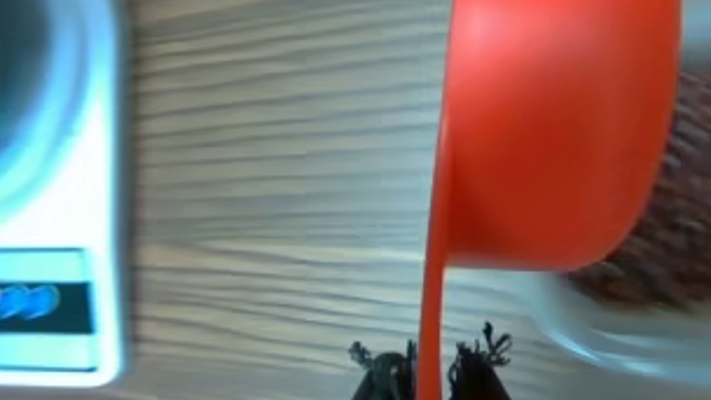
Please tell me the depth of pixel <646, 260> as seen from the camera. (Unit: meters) 0.269
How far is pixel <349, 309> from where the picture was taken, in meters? 0.338
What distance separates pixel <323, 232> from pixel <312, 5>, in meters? 0.100
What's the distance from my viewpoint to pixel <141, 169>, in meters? 0.363
